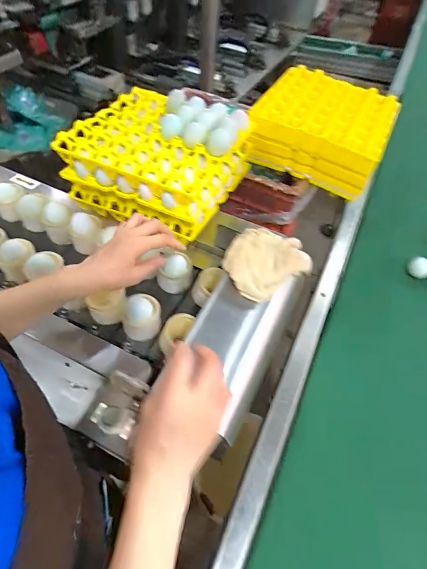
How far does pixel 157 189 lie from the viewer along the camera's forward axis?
1.881 ft

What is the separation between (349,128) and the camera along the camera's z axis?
708 millimetres

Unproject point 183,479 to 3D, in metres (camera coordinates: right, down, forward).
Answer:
(-0.029, 0.187, 0.321)

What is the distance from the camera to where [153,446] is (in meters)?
0.316

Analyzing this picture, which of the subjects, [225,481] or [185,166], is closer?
[185,166]

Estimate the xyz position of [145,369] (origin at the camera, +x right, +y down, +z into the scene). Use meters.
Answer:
(-0.107, 0.133, 0.522)

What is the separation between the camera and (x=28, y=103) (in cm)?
156.4

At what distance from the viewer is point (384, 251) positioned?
2.898 feet

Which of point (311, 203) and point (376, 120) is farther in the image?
point (311, 203)

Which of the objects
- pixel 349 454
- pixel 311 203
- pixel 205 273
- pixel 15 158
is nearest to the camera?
pixel 205 273

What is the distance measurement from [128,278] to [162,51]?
1649 millimetres

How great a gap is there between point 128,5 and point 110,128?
132.7 cm

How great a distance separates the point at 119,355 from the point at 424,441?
0.656 metres

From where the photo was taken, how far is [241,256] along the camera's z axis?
52.6 centimetres

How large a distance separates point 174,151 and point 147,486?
1.771 ft

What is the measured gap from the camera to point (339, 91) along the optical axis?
81.6 cm

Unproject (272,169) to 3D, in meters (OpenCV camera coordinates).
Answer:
(0.142, -0.276, 0.800)

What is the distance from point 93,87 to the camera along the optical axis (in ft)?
5.012

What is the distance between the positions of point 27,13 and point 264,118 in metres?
1.320

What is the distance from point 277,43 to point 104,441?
7.713 ft

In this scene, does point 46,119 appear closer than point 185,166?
No

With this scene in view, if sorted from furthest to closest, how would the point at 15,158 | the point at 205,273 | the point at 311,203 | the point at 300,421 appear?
the point at 311,203 → the point at 15,158 → the point at 300,421 → the point at 205,273

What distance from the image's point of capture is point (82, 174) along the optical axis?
25.17 inches
